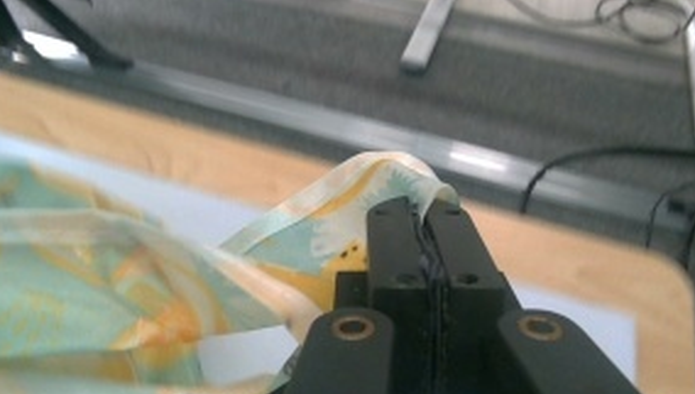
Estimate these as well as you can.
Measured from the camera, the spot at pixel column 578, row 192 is 1.2 m away.
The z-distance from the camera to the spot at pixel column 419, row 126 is 1.3 m.
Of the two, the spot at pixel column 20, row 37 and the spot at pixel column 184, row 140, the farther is the spot at pixel column 20, row 37.
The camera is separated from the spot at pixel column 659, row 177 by 1.2 m.
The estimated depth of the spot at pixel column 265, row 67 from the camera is 1.4 m.
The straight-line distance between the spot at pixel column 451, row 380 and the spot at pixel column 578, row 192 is 1.2 m.
